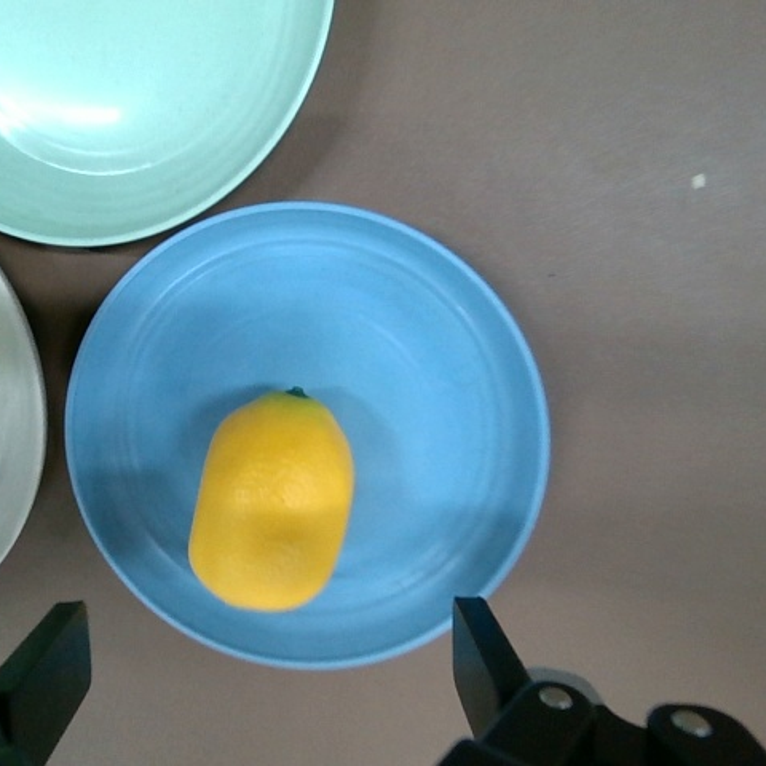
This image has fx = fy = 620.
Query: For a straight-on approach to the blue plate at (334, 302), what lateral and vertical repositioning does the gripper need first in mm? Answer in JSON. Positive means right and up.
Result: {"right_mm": 21, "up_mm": 83}
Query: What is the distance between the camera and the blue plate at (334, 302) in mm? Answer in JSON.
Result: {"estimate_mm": 251}
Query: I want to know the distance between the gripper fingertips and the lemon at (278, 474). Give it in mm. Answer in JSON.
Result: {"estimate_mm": 61}
